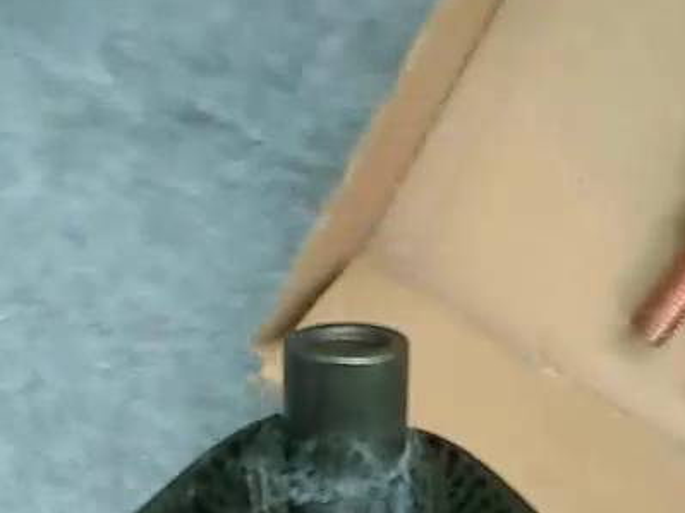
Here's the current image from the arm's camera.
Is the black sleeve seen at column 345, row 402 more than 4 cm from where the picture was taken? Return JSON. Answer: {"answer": true}
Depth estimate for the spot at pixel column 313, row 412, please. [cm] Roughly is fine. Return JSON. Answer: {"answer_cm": 10}
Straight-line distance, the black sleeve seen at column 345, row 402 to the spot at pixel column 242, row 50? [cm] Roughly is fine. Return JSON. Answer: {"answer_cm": 11}
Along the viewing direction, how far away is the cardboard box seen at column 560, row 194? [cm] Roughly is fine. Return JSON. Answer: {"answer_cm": 17}
